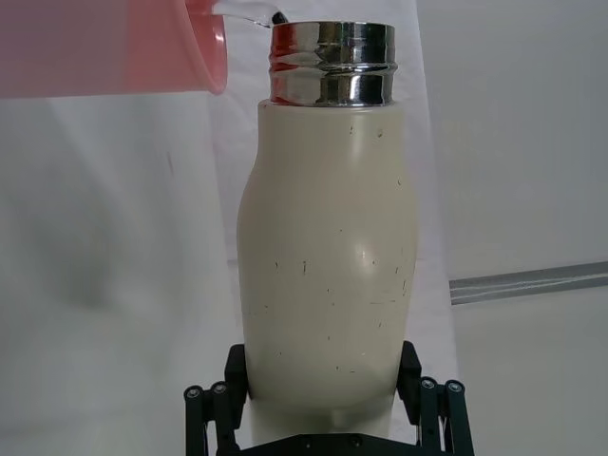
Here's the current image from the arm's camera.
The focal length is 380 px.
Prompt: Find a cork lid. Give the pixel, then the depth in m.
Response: I don't see a cork lid.

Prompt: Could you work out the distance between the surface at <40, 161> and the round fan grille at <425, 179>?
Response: I can't spot any round fan grille.

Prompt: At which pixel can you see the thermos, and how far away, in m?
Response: <328, 247>, 0.113 meters

